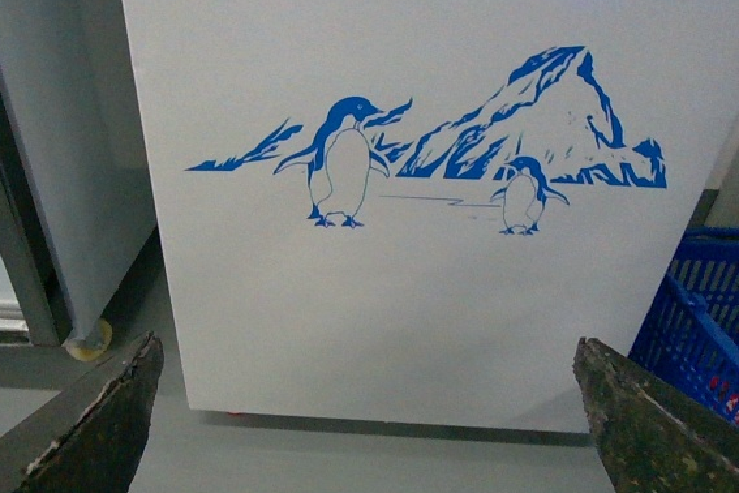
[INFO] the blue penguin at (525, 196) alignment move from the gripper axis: 170 mm to the right; 121 mm down
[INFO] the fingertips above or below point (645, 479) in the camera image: above
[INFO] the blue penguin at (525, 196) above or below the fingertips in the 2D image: above
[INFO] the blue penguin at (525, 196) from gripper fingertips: 394 mm
